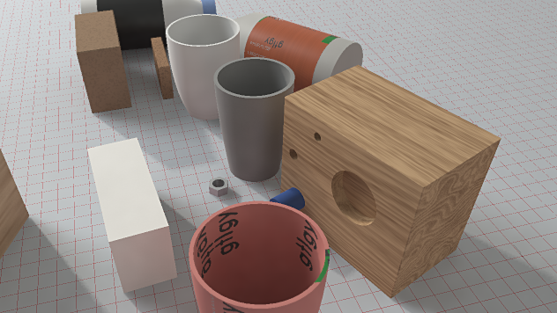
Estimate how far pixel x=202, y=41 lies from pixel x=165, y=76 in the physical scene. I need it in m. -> 0.044 m
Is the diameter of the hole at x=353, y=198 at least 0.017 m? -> yes
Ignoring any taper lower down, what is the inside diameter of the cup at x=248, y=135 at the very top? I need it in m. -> 0.048 m
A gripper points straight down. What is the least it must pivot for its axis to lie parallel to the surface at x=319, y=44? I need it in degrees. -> 69°
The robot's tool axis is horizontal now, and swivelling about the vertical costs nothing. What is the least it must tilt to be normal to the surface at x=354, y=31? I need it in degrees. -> 90°
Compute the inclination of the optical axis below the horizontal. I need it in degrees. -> 39°
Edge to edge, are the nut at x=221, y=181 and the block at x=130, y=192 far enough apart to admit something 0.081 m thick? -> no
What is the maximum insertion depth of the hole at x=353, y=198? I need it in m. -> 0.009 m
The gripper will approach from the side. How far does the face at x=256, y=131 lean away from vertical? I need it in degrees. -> 5°
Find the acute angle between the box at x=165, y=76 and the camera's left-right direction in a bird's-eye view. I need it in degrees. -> 73°
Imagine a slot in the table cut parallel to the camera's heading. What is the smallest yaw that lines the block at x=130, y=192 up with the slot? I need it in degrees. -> 25°
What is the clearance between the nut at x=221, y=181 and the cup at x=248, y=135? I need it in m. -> 0.011 m
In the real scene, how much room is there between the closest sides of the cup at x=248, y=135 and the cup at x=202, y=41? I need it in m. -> 0.033 m
